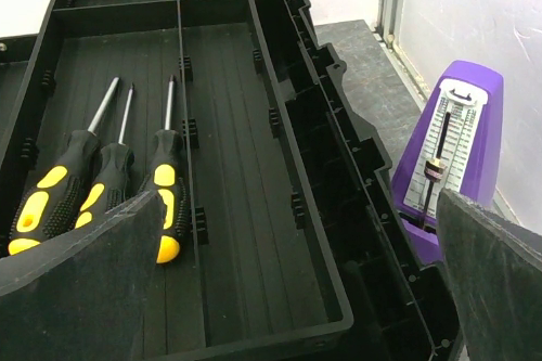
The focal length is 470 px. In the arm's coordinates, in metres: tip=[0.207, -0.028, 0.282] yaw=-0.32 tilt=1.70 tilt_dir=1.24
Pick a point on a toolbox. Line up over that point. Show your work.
Toolbox: pixel (296, 299)
Spot straight below the gripper: (306, 322)
Offset right in the image ≈ -0.005 m
Offset up in the image ≈ 0.011 m
Image right, in the arm's axes = (cos(yaw), sin(yaw)) = (cos(-0.32), sin(-0.32)) = (0.949, -0.315)
Image up, in the arm's axes = (-sin(yaw), cos(yaw)) = (0.315, 0.949)
Move = offset right × image right + offset up × image up = -0.005 × (0.949, -0.315) + 0.011 × (0.315, 0.949) = (-0.001, 0.012) m
New position = tip + move = (0.207, -0.028) + (-0.001, 0.012) = (0.206, -0.016) m
Length of the move = √((-0.001)² + 0.012²) = 0.012 m
Lined up before the move (within 0.02 m)? 0.012 < 0.02, so yes
